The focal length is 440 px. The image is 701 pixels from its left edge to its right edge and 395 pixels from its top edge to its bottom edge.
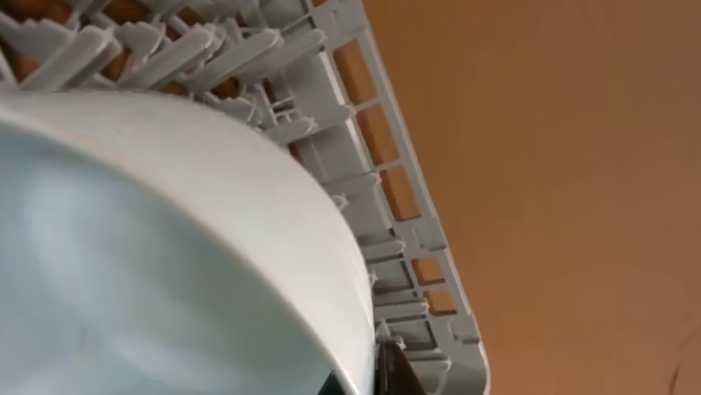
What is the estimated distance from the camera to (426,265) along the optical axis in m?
0.38

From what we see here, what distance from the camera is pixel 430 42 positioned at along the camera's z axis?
1.421 ft

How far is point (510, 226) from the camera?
0.46 m

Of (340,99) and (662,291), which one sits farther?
(662,291)

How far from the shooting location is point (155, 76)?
0.23 m

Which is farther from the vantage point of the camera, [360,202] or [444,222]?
[444,222]

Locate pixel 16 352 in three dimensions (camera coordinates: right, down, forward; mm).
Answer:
(-91, 43, 122)

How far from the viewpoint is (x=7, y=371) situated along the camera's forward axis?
0.394 feet

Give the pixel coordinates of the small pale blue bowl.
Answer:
(149, 271)

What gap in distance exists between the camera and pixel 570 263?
17.59 inches

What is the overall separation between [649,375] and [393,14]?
47.1 cm

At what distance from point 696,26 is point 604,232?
196mm

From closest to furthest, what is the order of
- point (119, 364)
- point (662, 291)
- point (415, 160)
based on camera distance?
1. point (119, 364)
2. point (415, 160)
3. point (662, 291)

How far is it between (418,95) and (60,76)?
0.33m

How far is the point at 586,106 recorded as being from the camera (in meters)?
0.40

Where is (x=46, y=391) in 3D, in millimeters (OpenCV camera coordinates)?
(-86, 55, 125)

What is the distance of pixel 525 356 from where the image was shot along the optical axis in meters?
0.51

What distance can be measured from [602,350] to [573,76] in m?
0.30
